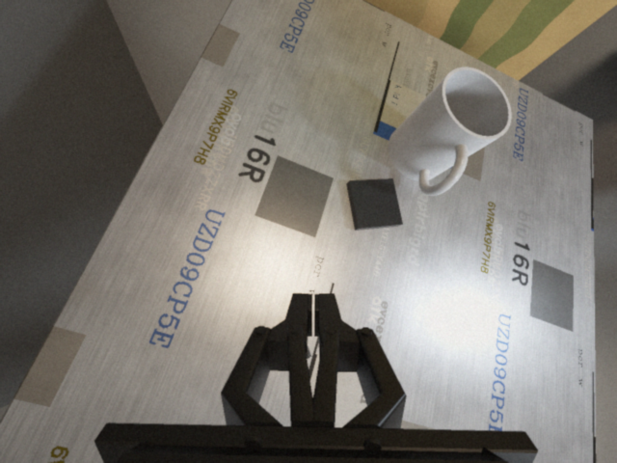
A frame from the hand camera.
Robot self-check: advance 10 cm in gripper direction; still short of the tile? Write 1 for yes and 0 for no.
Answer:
1
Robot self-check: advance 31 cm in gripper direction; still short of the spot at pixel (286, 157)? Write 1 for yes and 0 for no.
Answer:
0
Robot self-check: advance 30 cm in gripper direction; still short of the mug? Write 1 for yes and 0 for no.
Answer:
0
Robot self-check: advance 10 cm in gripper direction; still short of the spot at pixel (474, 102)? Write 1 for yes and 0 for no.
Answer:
1
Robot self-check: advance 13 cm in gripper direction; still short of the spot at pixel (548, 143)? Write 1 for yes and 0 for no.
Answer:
1
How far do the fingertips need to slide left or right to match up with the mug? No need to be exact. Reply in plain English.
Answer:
Close to 12 cm right.
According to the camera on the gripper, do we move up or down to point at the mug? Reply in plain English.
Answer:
Looks like up.
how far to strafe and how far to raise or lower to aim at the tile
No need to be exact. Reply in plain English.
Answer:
That's 6 cm right and 1 cm up.
